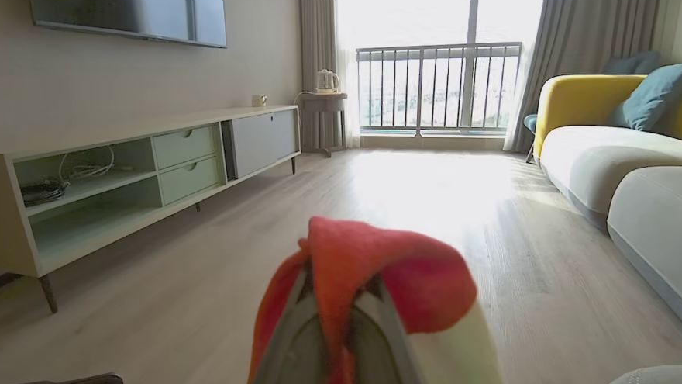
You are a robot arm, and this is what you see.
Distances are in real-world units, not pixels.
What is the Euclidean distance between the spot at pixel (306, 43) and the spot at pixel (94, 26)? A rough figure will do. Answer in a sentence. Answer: A straight line from the spot at pixel (306, 43) to the spot at pixel (94, 26) would be 7 feet long.
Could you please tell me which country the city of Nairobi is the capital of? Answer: Nairobi is the capital of Kenya.
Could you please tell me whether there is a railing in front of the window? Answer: Yes, there is.
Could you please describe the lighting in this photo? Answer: Bright daylight comes in through the window, overexposing the view outside and reflecting off the floor.
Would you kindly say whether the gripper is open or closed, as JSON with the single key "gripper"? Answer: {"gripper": "closed"}
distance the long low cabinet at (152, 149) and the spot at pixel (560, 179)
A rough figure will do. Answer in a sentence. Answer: The long low cabinet at (152, 149) and the spot at pixel (560, 179) are 6 feet apart.
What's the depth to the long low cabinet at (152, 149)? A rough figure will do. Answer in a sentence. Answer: Relative to the camera, the long low cabinet at (152, 149) sits at a depth of 5 feet.
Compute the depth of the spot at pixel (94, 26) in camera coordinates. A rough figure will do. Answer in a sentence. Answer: Along the camera's viewing axis, the spot at pixel (94, 26) is 5 feet out.
